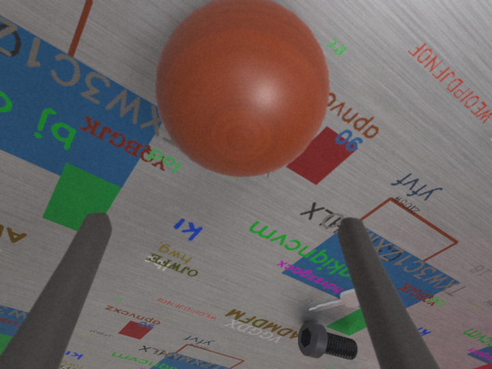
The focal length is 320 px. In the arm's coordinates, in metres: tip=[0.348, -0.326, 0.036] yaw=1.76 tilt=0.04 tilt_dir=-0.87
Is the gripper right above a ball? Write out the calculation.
Ball: at (242, 87)
Where the gripper would land: (230, 174)
Error right in the picture ≈ 0.003 m
Error up in the picture ≈ 0.045 m
Picture right, in the arm's axes = (cos(yaw), sin(yaw)) = (cos(1.76), sin(1.76)) = (-0.188, 0.982)
Picture up, in the arm's axes = (-sin(yaw), cos(yaw)) = (-0.982, -0.188)
Move = error right × picture right + error up × picture up = 0.003 × (-0.188, 0.982) + 0.045 × (-0.982, -0.188) = (-0.045, -0.006) m
Target = tip + move = (0.348, -0.326) + (-0.045, -0.006) = (0.303, -0.332) m
Distance to move = √((-0.045)² + (-0.006)²) = 0.045 m
Lined up (within 0.02 m)? 0.045 ≥ 0.02, so no
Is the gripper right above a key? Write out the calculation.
Key: at (344, 299)
Where the gripper would land: (230, 174)
Error right in the picture ≈ 0.103 m
Error up in the picture ≈ -0.174 m
Picture right, in the arm's axes = (cos(yaw), sin(yaw)) = (cos(1.76), sin(1.76)) = (-0.188, 0.982)
Picture up, in the arm's axes = (-sin(yaw), cos(yaw)) = (-0.982, -0.188)
Move = error right × picture right + error up × picture up = 0.103 × (-0.188, 0.982) + (-0.174) × (-0.982, -0.188) = (0.152, 0.134) m
Target = tip + move = (0.348, -0.326) + (0.152, 0.134) = (0.500, -0.192) m
Distance to move = √(0.152² + 0.134²) = 0.203 m
Lined up (within 0.02 m)? 0.203 ≥ 0.02, so no
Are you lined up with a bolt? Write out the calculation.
Bolt: at (324, 342)
Where the gripper would land: (230, 174)
Error right in the picture ≈ 0.090 m
Error up in the picture ≈ -0.216 m
Picture right, in the arm's axes = (cos(yaw), sin(yaw)) = (cos(1.76), sin(1.76)) = (-0.188, 0.982)
Picture up, in the arm's axes = (-sin(yaw), cos(yaw)) = (-0.982, -0.188)
Move = error right × picture right + error up × picture up = 0.090 × (-0.188, 0.982) + (-0.216) × (-0.982, -0.188) = (0.195, 0.129) m
Target = tip + move = (0.348, -0.326) + (0.195, 0.129) = (0.543, -0.197) m
Distance to move = √(0.195² + 0.129²) = 0.234 m
Lined up (within 0.02 m)? 0.234 ≥ 0.02, so no
